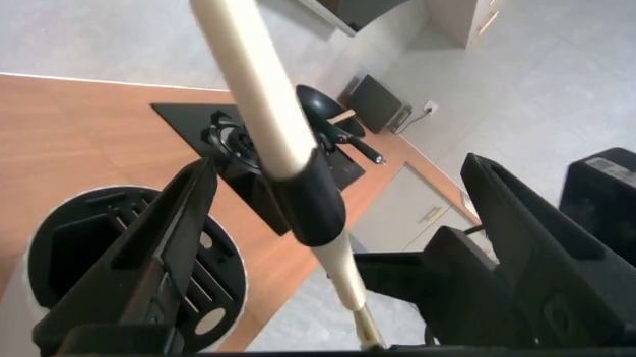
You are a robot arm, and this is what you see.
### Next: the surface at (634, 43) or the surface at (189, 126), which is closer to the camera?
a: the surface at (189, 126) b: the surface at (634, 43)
a: the surface at (189, 126)

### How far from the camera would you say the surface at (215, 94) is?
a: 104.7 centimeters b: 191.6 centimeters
a: 104.7 centimeters

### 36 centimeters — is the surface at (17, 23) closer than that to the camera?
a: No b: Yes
a: No

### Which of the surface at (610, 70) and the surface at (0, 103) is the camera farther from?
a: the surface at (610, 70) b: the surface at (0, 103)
a: the surface at (610, 70)

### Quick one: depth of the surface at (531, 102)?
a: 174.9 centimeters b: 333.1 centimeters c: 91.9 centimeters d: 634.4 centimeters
a: 174.9 centimeters

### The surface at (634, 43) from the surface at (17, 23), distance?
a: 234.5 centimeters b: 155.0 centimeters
a: 234.5 centimeters

